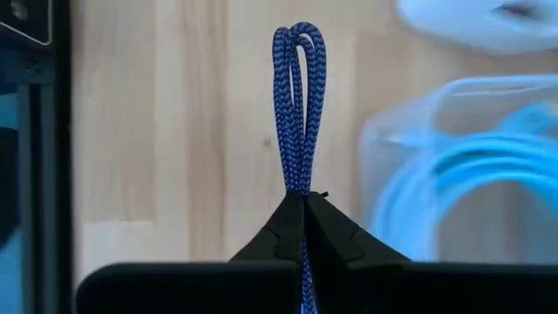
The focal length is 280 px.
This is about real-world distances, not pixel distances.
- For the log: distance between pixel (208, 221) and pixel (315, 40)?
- Around 14.1 cm.
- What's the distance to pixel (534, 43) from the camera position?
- Around 20.5 cm.
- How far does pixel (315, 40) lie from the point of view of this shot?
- Around 10.1 cm.
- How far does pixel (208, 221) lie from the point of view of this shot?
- Around 19.5 cm.
